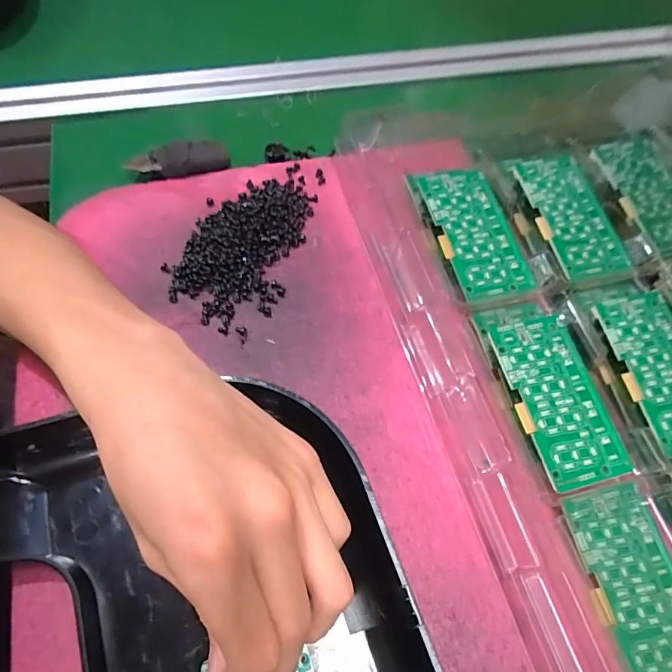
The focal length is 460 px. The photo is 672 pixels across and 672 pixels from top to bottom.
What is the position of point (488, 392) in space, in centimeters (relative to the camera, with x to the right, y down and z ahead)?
(8.7, 3.5, 26.9)

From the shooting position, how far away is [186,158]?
1.101 ft

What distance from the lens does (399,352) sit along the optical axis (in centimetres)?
28.2

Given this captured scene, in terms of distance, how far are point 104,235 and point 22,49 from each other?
256mm

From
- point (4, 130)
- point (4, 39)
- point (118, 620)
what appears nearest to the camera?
point (118, 620)

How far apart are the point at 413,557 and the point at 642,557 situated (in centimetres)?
11.5

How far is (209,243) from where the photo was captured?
11.87 inches

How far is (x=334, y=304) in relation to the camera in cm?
29.7

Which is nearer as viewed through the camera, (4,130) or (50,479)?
(50,479)

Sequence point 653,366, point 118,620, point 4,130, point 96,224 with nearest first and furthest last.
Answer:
1. point 118,620
2. point 653,366
3. point 96,224
4. point 4,130

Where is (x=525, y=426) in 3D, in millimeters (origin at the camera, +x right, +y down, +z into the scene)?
(101, 51, 250)

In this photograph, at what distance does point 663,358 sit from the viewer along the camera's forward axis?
0.279 metres

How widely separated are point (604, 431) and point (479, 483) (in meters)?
0.073

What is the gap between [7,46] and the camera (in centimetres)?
42.1

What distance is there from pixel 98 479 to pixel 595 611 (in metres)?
0.256

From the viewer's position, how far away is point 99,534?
209 millimetres

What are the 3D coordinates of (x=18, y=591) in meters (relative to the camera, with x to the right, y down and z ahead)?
(-0.152, 0.122, 0.192)

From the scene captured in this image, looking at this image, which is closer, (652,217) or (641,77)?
(652,217)

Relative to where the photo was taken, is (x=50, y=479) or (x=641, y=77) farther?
(x=641, y=77)

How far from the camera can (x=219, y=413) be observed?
16.7 centimetres

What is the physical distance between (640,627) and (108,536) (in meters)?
0.264

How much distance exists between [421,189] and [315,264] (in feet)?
0.287

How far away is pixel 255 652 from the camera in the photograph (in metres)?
0.131
